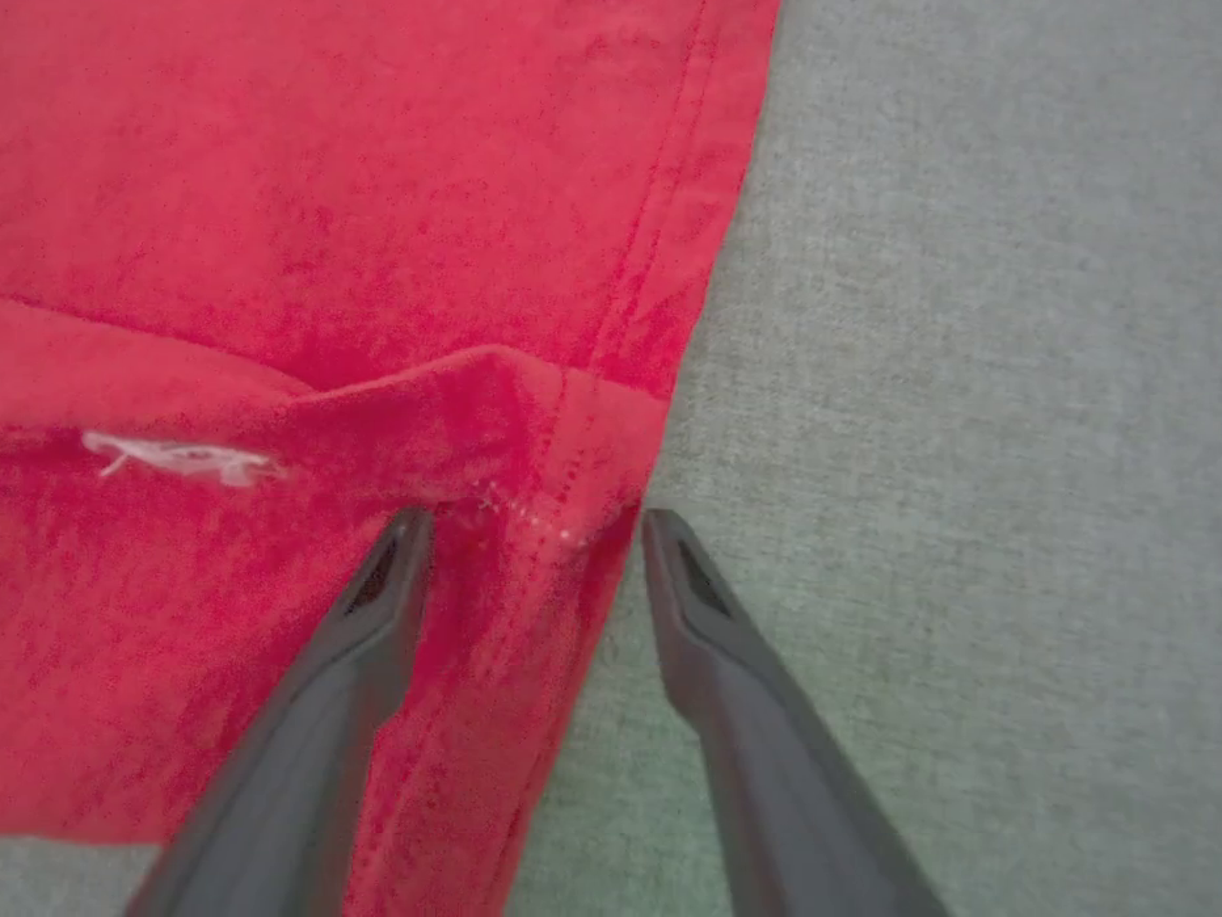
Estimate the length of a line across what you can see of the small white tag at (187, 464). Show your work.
Real span ≈ 2.8 cm
Edge pixels: (97, 453), (259, 473)
Apparent span = √((259 - 97)² + (473 - 453)²) = 163 px
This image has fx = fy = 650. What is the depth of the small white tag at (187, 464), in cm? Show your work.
Depth = focal length × real span / apparent span = 650 × 2.8 / 163 = 11.2 cm
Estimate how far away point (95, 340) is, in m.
0.117
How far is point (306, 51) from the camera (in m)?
0.137
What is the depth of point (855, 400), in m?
0.121
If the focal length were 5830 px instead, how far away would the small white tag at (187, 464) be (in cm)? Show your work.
Depth = focal length × real span / apparent span = 5830 × 2.8 / 163 = 100.1 cm
